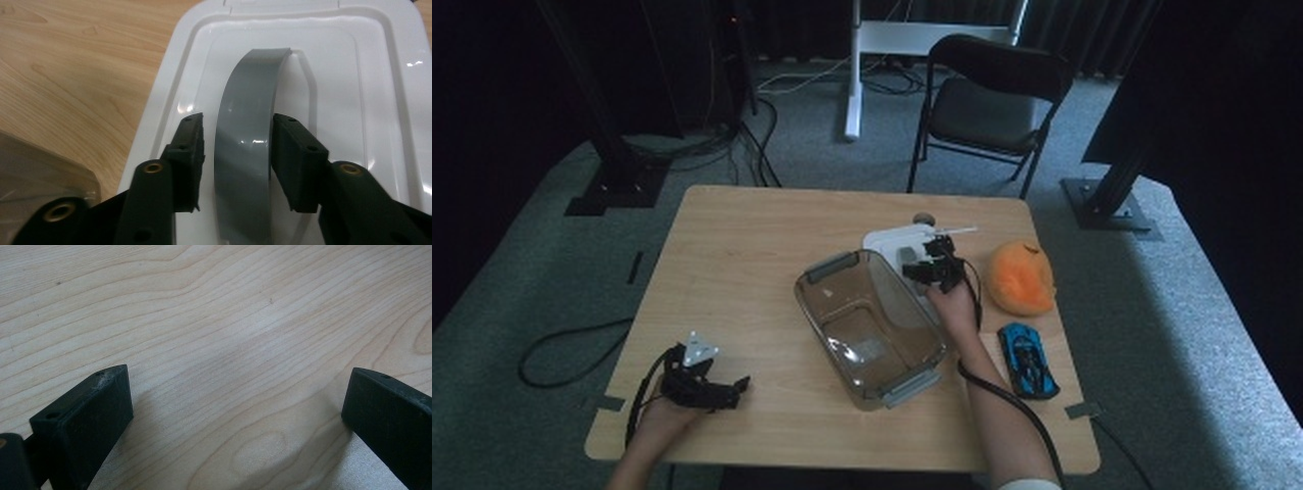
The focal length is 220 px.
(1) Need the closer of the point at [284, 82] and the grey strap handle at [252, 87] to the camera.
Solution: grey strap handle at [252, 87]
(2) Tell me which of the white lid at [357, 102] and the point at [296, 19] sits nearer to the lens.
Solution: white lid at [357, 102]
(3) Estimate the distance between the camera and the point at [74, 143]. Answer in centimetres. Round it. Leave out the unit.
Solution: 17
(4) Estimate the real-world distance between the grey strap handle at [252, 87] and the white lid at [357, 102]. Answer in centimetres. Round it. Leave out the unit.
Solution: 8
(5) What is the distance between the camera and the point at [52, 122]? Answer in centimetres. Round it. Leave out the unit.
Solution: 19
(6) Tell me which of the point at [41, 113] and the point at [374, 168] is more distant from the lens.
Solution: point at [41, 113]
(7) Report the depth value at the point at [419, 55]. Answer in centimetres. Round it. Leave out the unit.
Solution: 13
